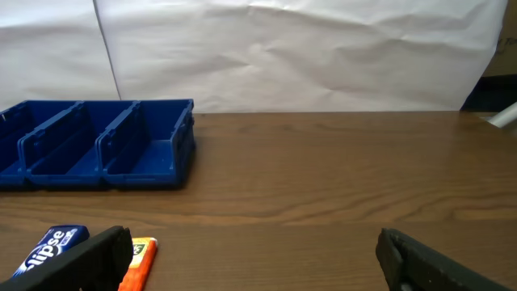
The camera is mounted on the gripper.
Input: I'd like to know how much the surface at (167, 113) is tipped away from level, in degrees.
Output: 88 degrees
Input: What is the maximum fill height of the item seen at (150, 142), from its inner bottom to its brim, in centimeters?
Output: 7.8 centimeters
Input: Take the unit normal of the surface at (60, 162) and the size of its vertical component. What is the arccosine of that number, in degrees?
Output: 87 degrees
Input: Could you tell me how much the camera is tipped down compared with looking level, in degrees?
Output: 30 degrees
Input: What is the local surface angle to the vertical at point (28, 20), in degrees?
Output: 2 degrees
